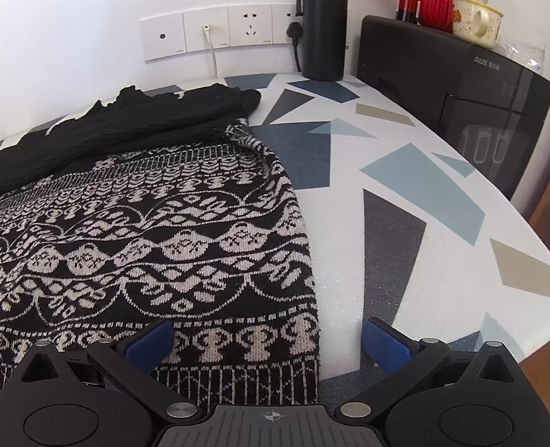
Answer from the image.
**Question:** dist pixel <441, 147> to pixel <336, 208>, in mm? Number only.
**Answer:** 206

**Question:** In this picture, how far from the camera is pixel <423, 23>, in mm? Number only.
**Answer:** 429

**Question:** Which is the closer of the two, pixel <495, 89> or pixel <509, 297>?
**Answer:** pixel <509, 297>

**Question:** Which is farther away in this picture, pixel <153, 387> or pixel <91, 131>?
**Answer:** pixel <91, 131>

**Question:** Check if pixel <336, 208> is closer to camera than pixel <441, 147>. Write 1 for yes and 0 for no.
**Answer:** 1

